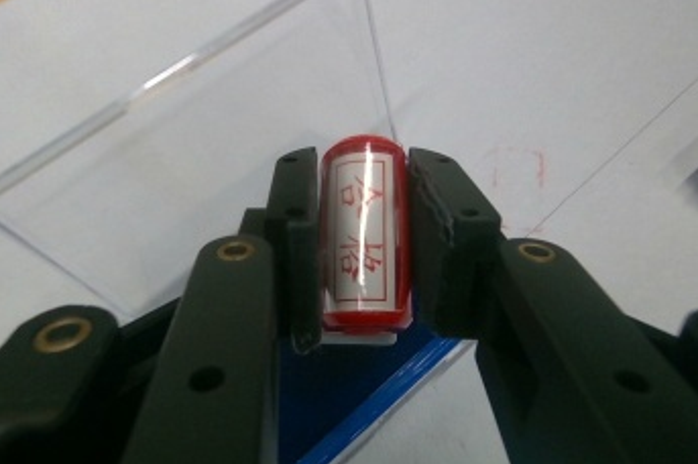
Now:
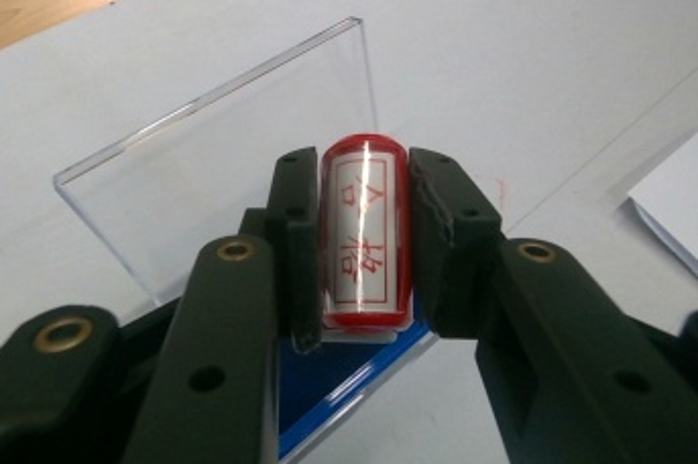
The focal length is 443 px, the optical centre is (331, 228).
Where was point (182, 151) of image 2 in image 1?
[163, 136]
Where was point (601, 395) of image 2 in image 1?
on the gripper
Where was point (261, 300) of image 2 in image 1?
on the gripper
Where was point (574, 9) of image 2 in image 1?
out of view
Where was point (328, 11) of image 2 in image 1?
out of view
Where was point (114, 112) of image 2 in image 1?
[86, 95]
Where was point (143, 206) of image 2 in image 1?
[122, 203]
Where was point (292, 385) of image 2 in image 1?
[294, 414]
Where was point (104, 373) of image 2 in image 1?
on the gripper
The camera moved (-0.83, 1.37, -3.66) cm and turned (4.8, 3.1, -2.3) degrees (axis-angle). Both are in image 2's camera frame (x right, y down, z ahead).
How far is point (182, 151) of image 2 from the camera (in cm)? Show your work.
Same point in image 1: (163, 136)
Lens distortion: small
With the camera's turn undone = (163, 136) rotated by (-4.8, -3.1, 2.3) degrees = (141, 165)
Parallax in x = 141 - 182 = -41 px
Pixels from centre = 141 - 331 = -190 px
Depth = (focal length * move right - pixels from centre * move ahead) / parallax = (443 * (-0.83) - (-190) * (-3.66)) / (-41) = (-367.69 - 695.4) / (-41) = -1063.09 / (-41) = 25.9 cm
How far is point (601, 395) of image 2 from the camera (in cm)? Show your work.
Same point in image 1: it moves with the camera, so can't triangulate
Depth: about 5.1 cm
